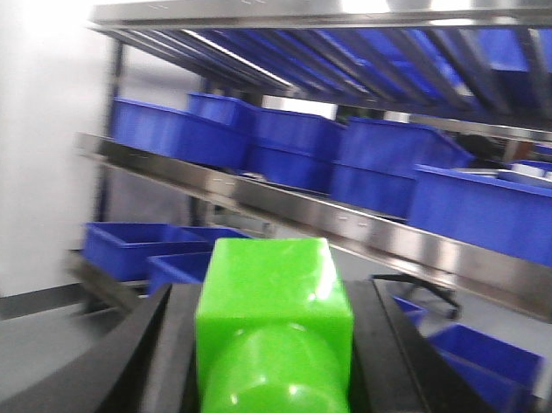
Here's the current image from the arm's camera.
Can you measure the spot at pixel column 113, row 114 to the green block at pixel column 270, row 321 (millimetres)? It's about 2131 millimetres.
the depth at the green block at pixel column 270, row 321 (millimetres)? About 86 millimetres from the camera.
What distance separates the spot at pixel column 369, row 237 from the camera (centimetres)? It's about 110.5 centimetres away.
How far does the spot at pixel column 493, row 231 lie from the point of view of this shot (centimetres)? It's roughly 99.8 centimetres from the lens.
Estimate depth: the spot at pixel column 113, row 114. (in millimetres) I'd estimate 2019 millimetres.
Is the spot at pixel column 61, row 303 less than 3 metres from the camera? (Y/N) Y
